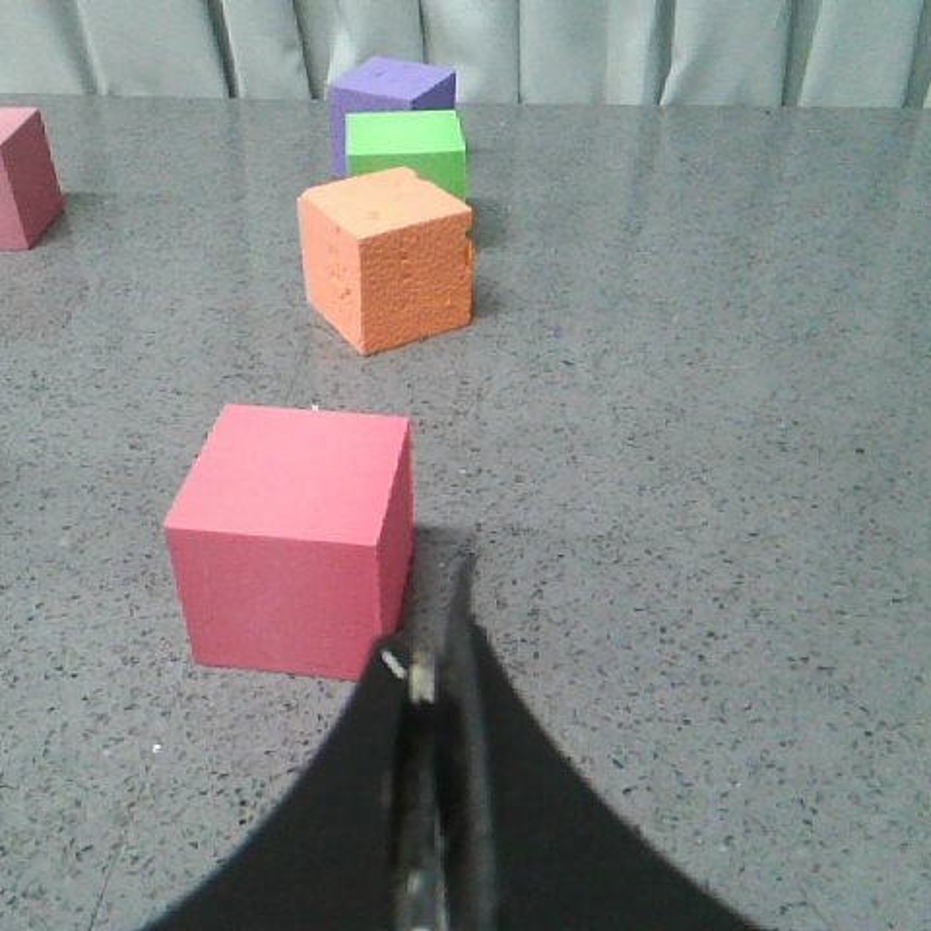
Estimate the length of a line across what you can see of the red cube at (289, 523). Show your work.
Real span ≈ 8.2 cm
Opposite edges: (279, 669), (297, 410)
Span in pixels = √((297 − 279)² + (669 − 410)²) = 260 px
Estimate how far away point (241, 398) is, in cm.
42.1
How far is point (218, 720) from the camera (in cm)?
28.8
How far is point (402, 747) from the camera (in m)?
0.088
